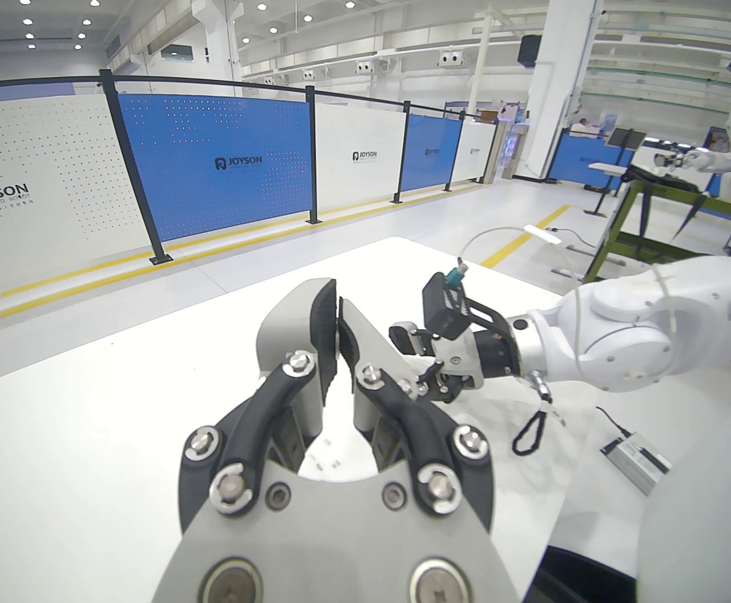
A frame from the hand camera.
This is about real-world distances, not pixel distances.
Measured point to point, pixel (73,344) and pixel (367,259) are 1.52m apart.
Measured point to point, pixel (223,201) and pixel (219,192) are 0.07m apart.
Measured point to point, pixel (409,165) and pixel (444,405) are 3.80m apart.
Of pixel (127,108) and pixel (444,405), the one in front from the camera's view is pixel (444,405).
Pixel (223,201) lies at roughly 2.13m from the camera.
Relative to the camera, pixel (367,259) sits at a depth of 0.72m.
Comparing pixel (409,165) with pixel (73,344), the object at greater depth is pixel (409,165).
